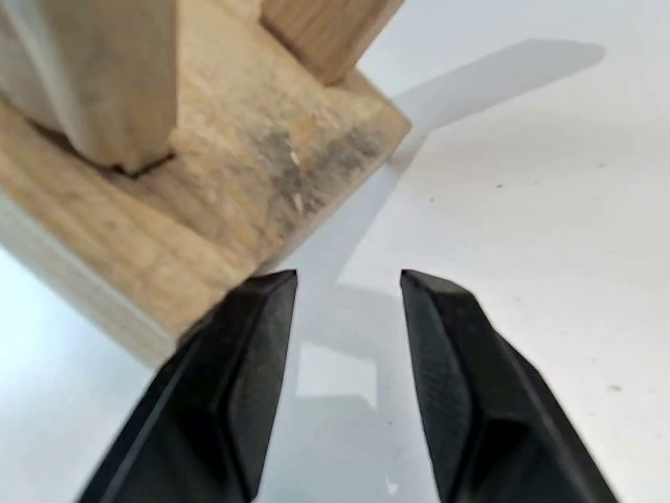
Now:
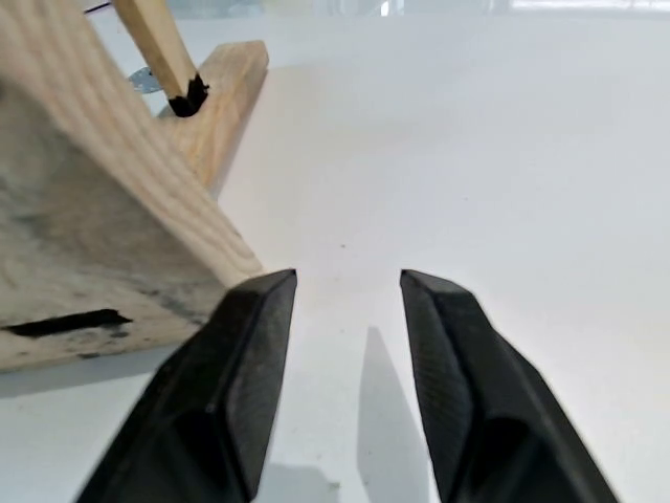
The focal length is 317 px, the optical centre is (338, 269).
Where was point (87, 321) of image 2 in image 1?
moved
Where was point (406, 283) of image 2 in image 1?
on the gripper
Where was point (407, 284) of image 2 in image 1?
on the gripper
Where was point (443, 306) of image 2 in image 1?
on the gripper
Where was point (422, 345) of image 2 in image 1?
on the gripper
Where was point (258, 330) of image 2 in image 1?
on the gripper
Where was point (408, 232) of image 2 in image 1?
out of view
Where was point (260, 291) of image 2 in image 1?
on the gripper
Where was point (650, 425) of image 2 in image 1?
out of view
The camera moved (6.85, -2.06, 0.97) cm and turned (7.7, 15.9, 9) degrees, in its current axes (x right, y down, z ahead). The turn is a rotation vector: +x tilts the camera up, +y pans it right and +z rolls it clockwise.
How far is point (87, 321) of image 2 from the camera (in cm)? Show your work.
Same point in image 1: it moved, so can't triangulate
Depth ≈ 10.0 cm
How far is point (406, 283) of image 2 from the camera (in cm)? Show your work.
Same point in image 1: it moves with the camera, so can't triangulate
Depth ≈ 9.8 cm
